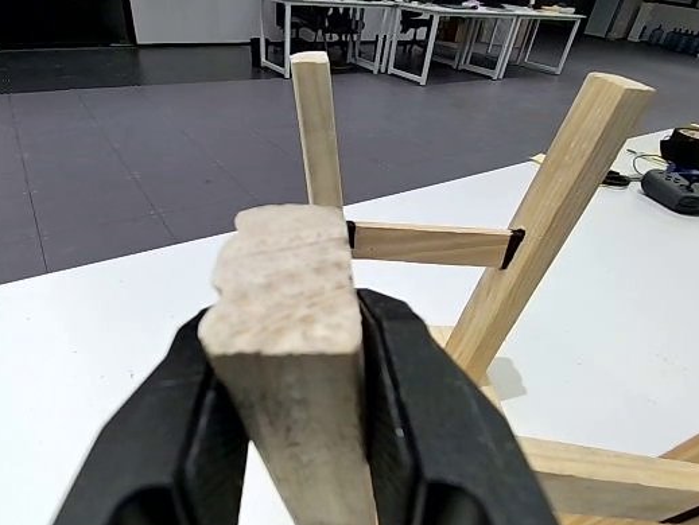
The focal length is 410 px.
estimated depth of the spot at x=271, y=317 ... 0.066m
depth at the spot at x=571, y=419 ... 0.325m
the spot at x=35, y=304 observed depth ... 0.369m
